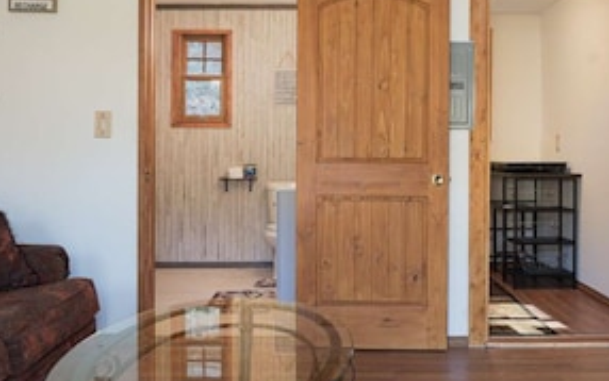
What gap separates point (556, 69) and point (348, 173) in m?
3.06

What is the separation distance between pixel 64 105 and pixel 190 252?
2.95 meters

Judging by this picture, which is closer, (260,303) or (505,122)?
(260,303)

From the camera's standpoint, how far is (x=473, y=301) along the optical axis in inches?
144

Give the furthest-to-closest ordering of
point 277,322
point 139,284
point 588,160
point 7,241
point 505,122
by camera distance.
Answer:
1. point 505,122
2. point 588,160
3. point 139,284
4. point 7,241
5. point 277,322

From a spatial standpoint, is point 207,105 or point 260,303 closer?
point 260,303

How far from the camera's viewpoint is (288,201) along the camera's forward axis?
4.27 metres

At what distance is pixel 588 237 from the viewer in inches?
200

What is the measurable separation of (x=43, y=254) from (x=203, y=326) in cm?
124

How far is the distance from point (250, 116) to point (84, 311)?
3611mm

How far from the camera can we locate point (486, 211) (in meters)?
3.63

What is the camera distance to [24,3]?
392 centimetres

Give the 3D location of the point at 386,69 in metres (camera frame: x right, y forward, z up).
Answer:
(0.47, 3.66, 0.67)

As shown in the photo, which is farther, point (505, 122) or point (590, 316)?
point (505, 122)

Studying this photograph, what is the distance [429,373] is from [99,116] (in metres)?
2.28

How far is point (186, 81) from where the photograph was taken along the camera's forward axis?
263 inches

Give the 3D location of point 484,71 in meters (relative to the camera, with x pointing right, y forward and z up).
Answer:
(1.02, 3.63, 0.67)

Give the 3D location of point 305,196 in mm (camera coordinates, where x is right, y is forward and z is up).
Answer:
(22, 3739, -36)

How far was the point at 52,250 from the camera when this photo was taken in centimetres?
344

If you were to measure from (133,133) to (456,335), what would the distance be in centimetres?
214

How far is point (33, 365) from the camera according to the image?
2.74 metres

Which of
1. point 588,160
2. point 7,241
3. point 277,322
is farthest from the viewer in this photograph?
point 588,160

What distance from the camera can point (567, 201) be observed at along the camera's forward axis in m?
5.53
